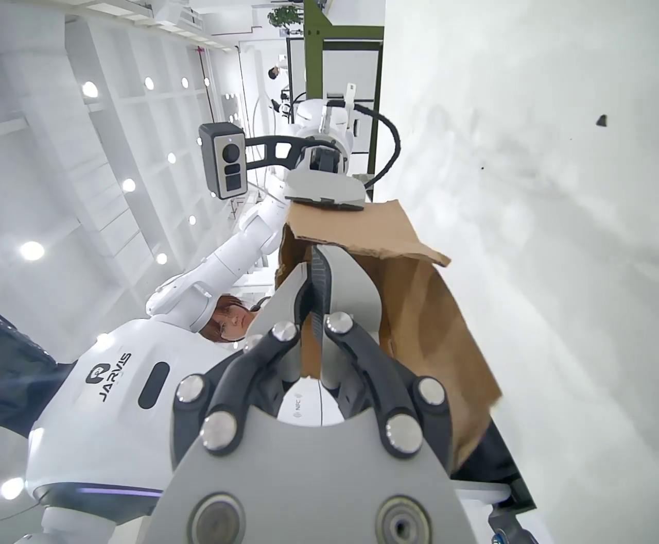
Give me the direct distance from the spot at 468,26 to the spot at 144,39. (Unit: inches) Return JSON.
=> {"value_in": 241.5}
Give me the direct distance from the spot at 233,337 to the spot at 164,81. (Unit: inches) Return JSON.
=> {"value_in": 232.1}
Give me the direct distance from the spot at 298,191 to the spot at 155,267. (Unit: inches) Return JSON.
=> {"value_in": 214.2}
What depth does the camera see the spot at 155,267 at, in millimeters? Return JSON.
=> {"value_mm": 4557}
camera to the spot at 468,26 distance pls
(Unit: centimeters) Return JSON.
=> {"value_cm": 24.5}
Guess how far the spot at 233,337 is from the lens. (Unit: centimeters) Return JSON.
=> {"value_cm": 80.3}
